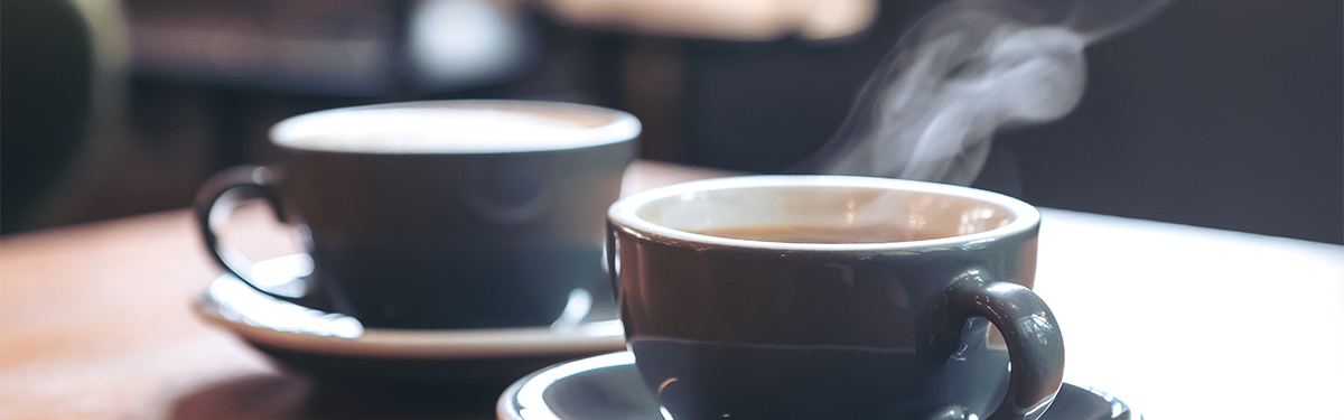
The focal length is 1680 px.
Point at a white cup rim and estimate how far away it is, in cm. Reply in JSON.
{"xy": [677, 235], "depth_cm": 35.2}
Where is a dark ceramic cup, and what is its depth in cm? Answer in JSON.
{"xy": [441, 211], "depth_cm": 44.4}
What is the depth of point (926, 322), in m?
0.345
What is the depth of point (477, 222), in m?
0.446
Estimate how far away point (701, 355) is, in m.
0.356
